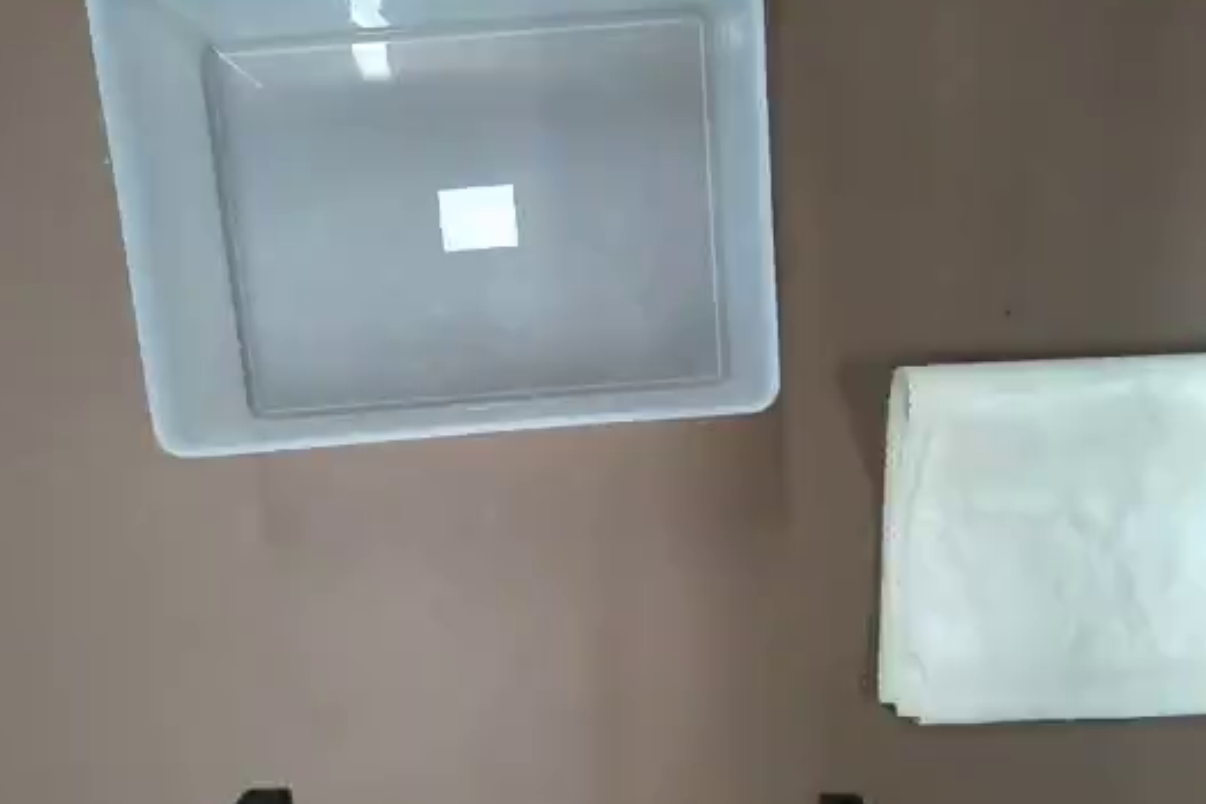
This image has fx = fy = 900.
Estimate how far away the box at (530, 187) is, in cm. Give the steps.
Real size ≈ 32.4 cm
Edges: (120, 206), (768, 177)
Size in pixels = √((768 - 120)² + (206 - 177)²) = 649 px
Depth = focal length · real size / size in pixels = 900 · 32.4 / 649 = 44.9 cm
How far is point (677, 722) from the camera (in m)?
0.59
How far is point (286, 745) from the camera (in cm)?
58.5
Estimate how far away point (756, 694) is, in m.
0.59
